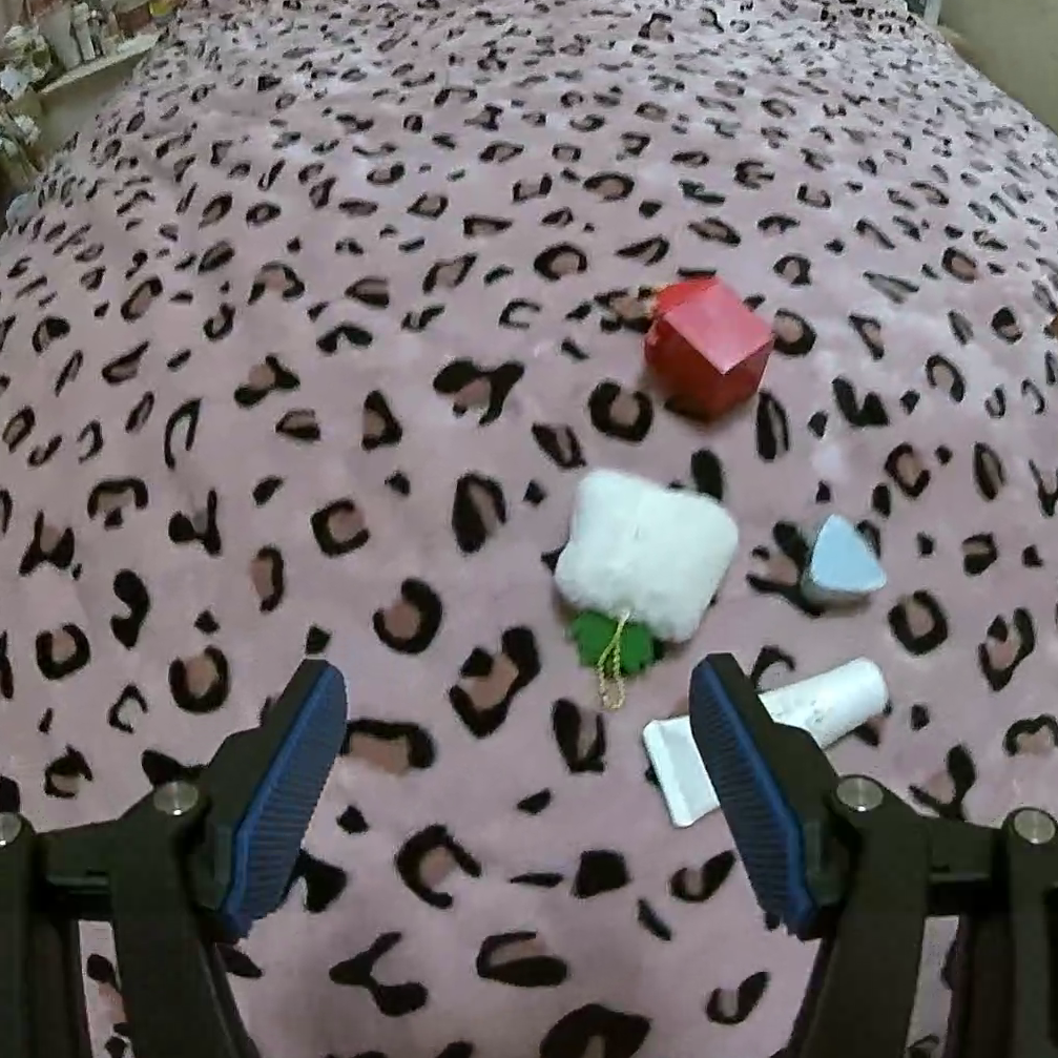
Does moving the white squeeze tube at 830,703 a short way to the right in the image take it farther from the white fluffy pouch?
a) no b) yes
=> b)
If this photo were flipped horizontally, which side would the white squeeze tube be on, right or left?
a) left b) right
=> a)
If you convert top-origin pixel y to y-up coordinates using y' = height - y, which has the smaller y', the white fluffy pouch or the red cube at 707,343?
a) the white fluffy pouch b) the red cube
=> a)
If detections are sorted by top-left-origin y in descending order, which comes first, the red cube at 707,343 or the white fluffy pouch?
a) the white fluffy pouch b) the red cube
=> a)
